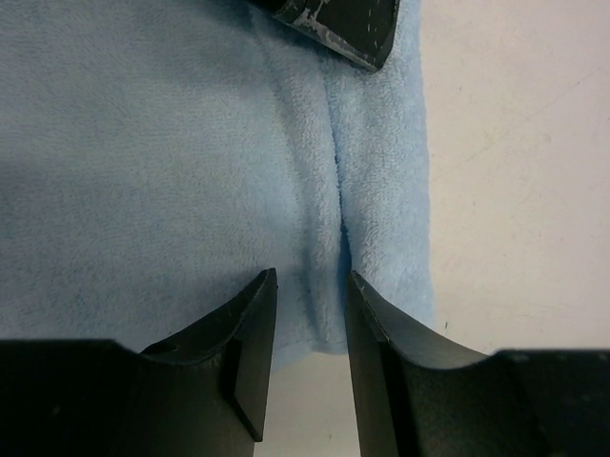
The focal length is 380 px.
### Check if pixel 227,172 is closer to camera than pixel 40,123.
no

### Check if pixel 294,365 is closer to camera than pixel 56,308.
no

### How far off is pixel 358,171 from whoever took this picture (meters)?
0.156 m

